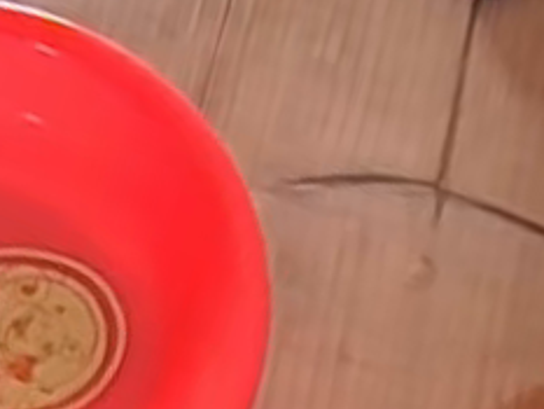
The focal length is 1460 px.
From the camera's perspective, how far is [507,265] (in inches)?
17.52

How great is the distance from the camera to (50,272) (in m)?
0.43

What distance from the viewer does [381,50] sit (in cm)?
48.3

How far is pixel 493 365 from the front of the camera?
1.403 ft

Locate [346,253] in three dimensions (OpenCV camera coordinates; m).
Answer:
(0.022, 0.015, 0.443)

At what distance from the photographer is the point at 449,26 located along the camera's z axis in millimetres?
488

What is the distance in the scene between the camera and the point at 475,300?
1.438 ft

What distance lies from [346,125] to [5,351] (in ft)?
0.43

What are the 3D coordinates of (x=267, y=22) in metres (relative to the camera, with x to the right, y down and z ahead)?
(-0.002, -0.061, 0.488)

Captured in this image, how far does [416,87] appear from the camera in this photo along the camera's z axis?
475mm

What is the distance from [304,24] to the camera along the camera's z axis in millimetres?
487

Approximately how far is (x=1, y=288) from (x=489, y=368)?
14.4cm

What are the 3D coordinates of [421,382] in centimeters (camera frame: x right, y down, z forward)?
(4.3, 5.1, 42.3)

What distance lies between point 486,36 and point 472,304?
0.323ft

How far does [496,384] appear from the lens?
1.393 feet
